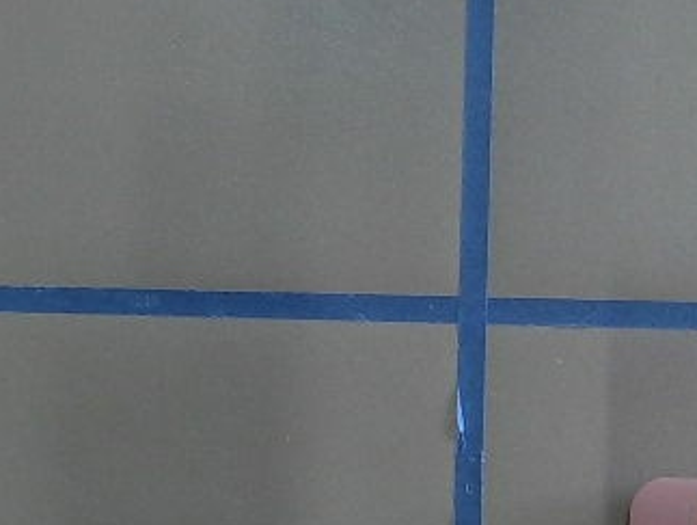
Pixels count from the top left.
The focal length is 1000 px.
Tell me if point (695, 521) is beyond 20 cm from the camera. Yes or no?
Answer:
yes
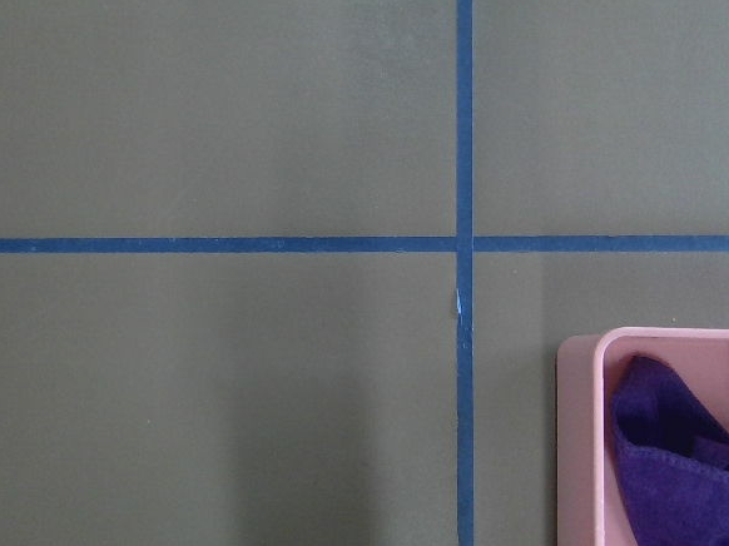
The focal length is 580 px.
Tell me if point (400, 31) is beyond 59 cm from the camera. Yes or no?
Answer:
no
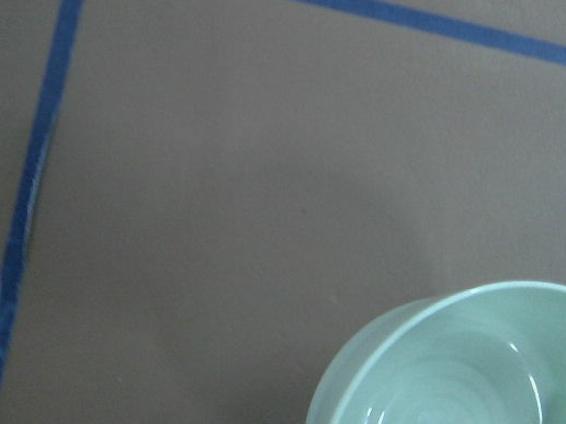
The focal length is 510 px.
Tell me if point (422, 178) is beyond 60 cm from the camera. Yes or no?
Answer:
no
